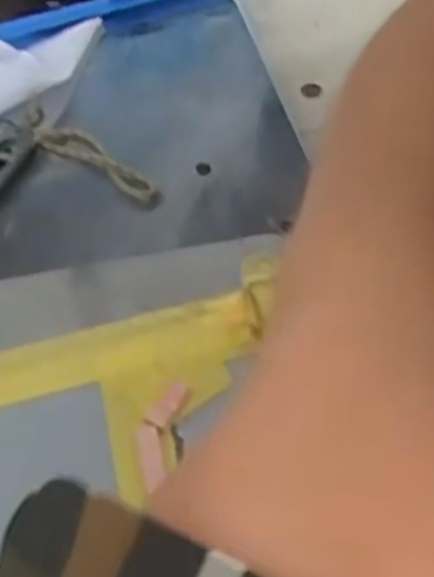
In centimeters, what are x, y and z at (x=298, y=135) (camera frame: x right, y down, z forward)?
(4.3, -8.1, 42.5)

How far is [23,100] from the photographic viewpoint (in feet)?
1.418

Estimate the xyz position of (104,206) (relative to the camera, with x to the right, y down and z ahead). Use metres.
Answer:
(-0.056, -0.041, 0.400)

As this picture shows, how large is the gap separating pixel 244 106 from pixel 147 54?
68mm

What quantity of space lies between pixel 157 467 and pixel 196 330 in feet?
0.206

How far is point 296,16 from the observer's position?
49.3 cm

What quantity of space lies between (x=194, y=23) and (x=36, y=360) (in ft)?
0.722

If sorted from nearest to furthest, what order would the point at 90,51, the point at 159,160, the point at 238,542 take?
the point at 238,542
the point at 159,160
the point at 90,51

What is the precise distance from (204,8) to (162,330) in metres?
0.207

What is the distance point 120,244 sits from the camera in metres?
0.385

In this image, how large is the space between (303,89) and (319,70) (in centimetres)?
2.1

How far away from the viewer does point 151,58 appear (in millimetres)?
452

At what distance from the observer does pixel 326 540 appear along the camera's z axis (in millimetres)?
135

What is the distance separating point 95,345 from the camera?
361 mm

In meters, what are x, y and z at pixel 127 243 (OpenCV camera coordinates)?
(-0.043, -0.022, 0.386)

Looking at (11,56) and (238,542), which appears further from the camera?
(11,56)

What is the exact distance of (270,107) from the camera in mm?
431

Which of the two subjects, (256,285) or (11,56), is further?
(11,56)

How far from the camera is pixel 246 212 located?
0.392m

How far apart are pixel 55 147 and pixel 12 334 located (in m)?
0.109

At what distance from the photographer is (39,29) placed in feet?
1.512

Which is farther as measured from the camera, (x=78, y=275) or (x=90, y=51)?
(x=90, y=51)

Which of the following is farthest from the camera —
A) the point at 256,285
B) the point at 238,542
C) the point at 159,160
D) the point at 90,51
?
the point at 90,51
